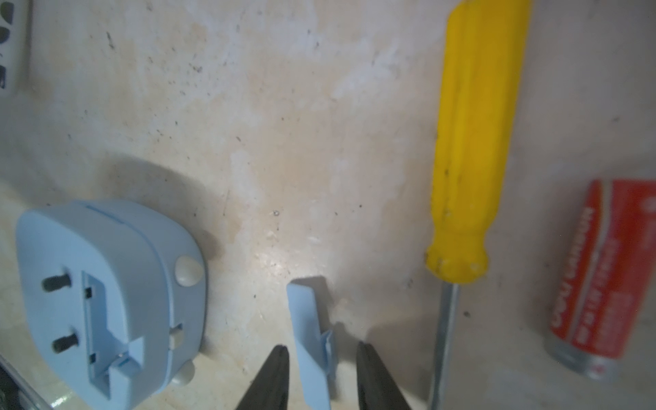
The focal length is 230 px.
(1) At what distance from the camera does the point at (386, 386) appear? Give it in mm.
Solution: 69 millimeters.
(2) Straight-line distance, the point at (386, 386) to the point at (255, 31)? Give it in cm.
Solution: Approximately 12.7 centimeters.
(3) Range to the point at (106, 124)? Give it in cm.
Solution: About 13.3 centimeters.
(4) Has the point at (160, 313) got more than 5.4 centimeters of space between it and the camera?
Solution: yes
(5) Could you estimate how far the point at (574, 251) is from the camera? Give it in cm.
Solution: Approximately 6.1 centimeters.
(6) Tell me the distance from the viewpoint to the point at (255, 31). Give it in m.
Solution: Approximately 0.091 meters.
